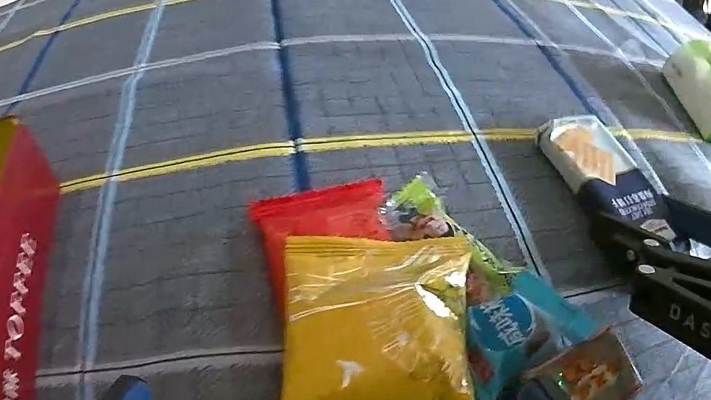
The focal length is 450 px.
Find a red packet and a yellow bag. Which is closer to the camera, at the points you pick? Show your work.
Red packet: at (316, 215), depth ~ 19.4 cm
Yellow bag: at (381, 368), depth ~ 13.8 cm
Depths: 13.8 < 19.4
Closer to the camera: yellow bag
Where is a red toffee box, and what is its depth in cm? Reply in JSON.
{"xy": [4, 325], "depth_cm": 13.9}
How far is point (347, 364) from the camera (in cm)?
13.9
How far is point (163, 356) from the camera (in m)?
0.166
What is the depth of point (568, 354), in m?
0.150
